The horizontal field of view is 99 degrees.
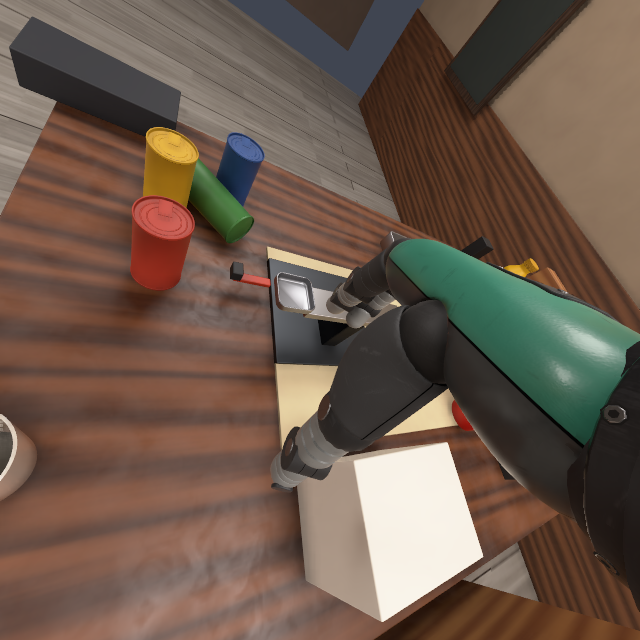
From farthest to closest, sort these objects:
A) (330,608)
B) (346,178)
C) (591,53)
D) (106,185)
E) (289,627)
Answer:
(346,178), (591,53), (106,185), (330,608), (289,627)

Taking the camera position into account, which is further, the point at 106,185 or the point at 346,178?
the point at 346,178

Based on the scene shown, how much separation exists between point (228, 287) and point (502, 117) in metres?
2.585

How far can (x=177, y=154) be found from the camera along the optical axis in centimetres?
36.0

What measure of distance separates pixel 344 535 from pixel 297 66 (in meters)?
4.136

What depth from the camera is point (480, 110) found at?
2102 mm

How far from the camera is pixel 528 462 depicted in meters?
0.063

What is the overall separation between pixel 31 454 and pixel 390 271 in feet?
1.055

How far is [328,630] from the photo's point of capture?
309mm

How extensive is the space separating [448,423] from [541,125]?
2250 mm

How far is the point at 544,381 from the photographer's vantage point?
60 millimetres

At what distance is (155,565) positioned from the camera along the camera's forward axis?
0.851 ft

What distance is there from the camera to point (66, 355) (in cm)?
29.3

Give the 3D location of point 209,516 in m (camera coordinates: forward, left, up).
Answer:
(0.297, 0.120, -0.214)

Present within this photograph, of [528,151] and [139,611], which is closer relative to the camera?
[139,611]

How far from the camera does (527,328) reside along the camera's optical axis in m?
0.068

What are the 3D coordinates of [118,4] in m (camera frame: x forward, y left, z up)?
(1.837, 1.358, 2.126)

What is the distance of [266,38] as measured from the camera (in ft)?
9.618

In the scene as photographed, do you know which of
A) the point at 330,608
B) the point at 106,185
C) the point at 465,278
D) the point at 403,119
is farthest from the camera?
the point at 403,119

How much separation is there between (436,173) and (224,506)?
281.9cm

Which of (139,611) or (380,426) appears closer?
(380,426)

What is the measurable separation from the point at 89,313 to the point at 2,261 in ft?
0.322

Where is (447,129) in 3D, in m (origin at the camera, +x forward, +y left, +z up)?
(2.363, -1.106, 1.652)
